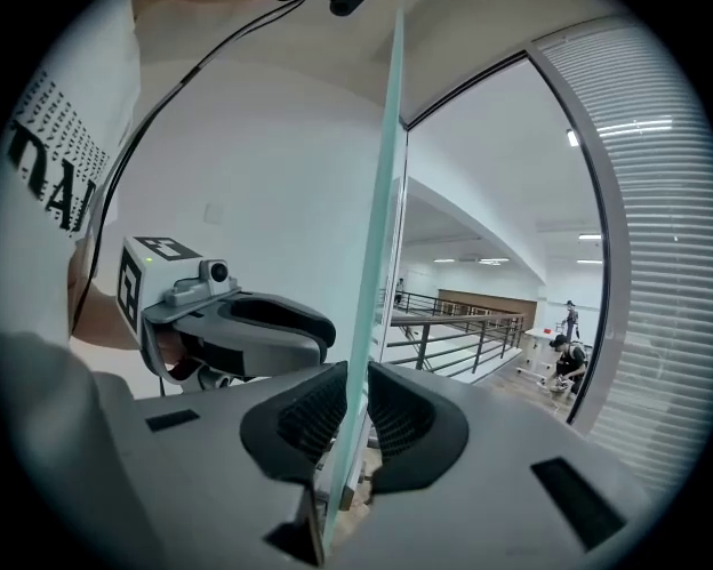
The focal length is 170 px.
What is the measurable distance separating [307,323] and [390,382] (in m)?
0.082

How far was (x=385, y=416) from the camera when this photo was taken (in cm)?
8.6

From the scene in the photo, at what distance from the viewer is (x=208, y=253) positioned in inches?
20.26

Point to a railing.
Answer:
[451,335]

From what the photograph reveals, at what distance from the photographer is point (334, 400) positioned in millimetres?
91

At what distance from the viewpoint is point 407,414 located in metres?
0.072

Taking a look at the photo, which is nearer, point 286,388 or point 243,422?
point 243,422

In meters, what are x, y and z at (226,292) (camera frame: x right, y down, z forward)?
(-0.120, 0.008, 0.138)

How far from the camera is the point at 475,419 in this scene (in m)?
0.045

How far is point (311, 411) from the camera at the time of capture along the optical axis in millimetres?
72

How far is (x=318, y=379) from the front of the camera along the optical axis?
84 millimetres

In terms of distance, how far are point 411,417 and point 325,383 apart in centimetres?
4.7

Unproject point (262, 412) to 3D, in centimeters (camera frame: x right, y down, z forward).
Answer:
(-3.5, 4.7, 5.1)

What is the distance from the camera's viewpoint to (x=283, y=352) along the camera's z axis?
0.297ft

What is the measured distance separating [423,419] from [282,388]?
6.5 centimetres

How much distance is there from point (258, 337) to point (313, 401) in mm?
46
